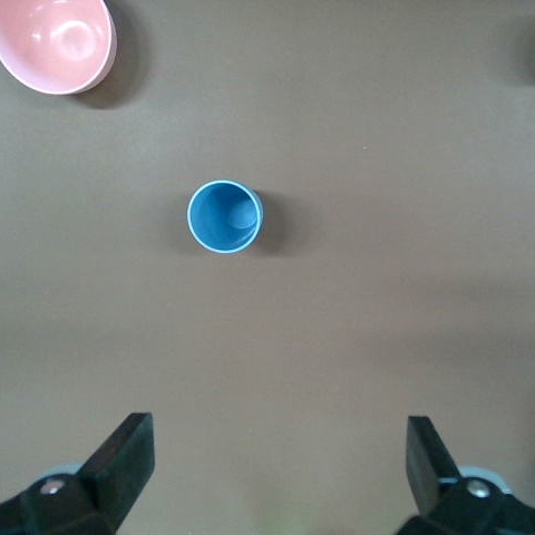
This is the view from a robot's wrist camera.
[request] As the gripper's camera sees it, which way, up or down, to aim at the cup located at <224, 214>?
A. down
B. up
[reply] B.
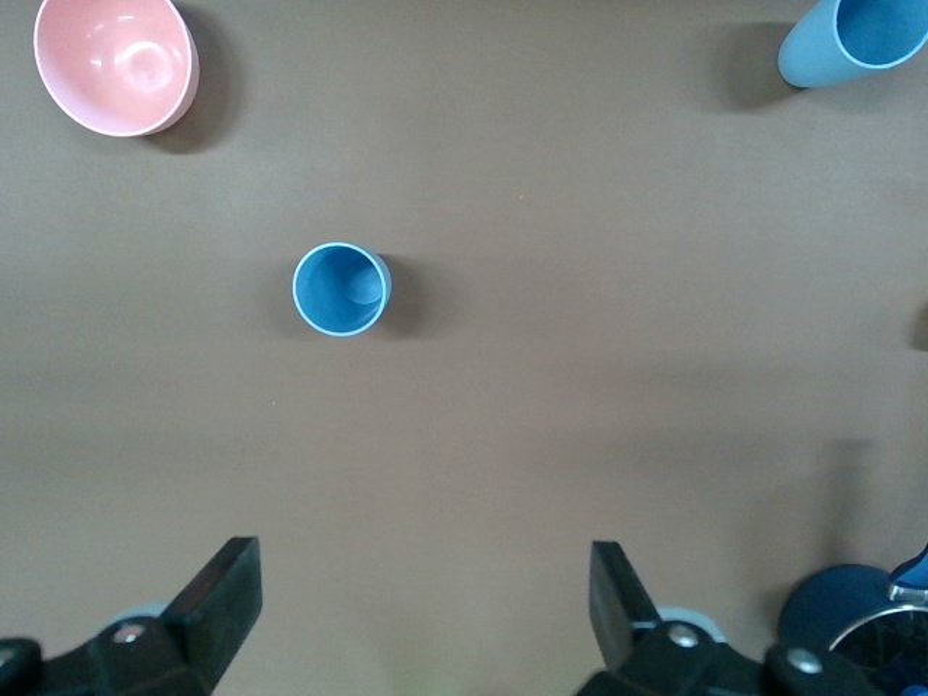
[request] As the gripper's camera sees it, which way, up or down, to aim at the cup located at <342, 283>?
A. down
B. up
[reply] B.
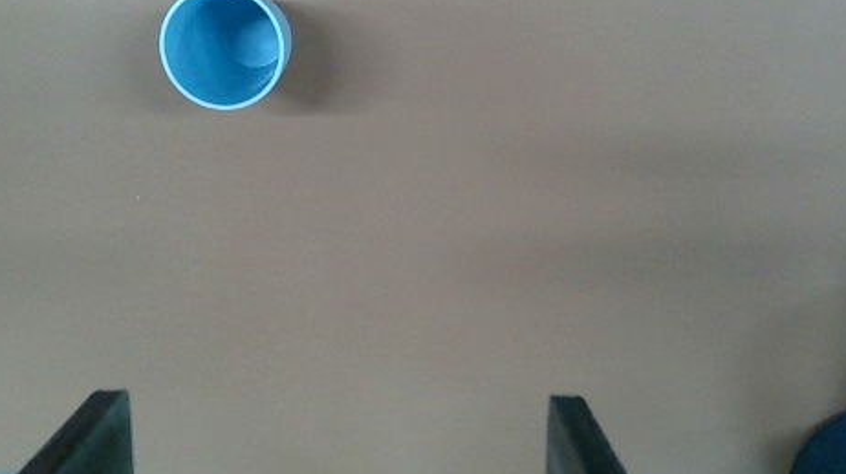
[request] As the gripper's camera sees it, which way, up or down, to aim at the cup located at <224, 33>?
A. down
B. up
[reply] B.
